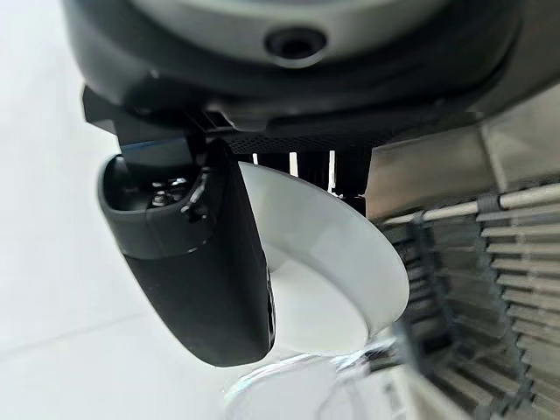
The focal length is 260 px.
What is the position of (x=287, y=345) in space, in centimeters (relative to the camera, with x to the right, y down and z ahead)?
(0.5, 8.0, 16.8)

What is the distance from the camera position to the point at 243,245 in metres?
0.067

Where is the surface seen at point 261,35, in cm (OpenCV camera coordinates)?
(-0.3, -2.8, 4.0)

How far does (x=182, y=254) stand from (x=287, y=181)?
0.067 m

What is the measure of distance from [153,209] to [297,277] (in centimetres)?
8.3

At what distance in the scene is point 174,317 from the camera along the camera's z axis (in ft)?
0.230

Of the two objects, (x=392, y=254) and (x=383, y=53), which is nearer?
(x=383, y=53)

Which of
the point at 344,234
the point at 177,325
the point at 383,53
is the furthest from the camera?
the point at 344,234

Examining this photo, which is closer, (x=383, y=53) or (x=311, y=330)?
(x=383, y=53)

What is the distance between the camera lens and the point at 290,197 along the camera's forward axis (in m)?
0.116

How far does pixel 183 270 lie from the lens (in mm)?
61

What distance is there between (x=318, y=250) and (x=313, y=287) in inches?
0.82

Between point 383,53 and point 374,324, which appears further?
point 374,324

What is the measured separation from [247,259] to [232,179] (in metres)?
0.021

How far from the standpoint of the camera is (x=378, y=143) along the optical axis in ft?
0.269

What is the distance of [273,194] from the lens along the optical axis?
11.6 centimetres

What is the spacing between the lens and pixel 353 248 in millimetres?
124

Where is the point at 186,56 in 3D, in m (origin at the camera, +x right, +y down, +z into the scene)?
(-0.015, -0.027, 0.043)

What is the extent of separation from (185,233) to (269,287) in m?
0.053

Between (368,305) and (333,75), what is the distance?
119mm

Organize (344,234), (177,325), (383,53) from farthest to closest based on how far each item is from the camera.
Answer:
(344,234), (177,325), (383,53)

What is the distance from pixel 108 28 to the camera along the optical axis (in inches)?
1.61

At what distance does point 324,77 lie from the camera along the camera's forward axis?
4.6cm
